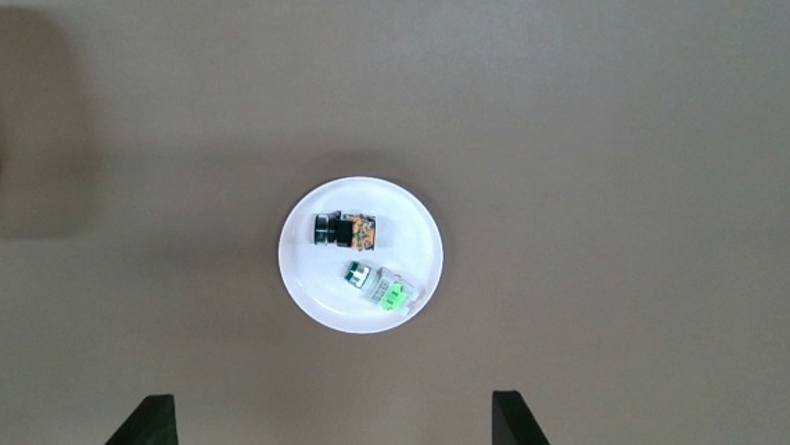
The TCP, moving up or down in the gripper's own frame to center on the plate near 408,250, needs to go 4.0 centimeters down.
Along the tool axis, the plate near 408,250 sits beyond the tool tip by 43.9 centimeters.
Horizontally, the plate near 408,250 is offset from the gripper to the right.
